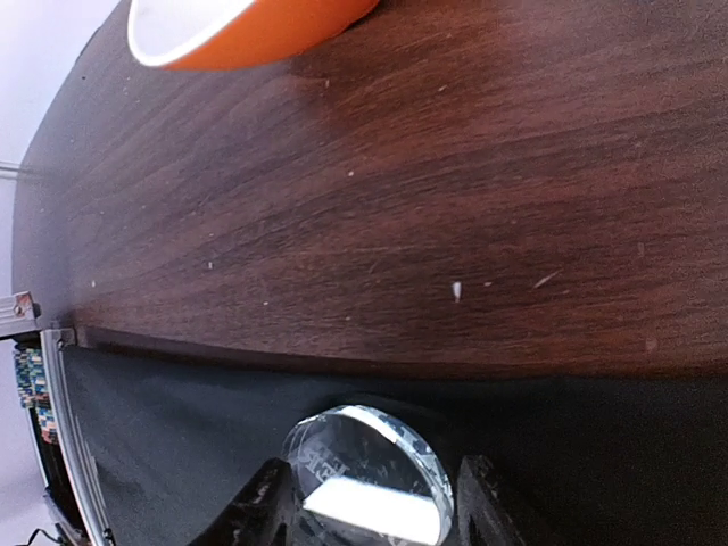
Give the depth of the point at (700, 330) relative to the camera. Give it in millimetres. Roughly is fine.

68 mm.

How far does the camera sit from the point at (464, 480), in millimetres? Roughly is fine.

81 mm.

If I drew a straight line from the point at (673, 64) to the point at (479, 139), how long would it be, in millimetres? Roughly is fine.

60 mm.

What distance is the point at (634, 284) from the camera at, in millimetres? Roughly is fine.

78 mm.

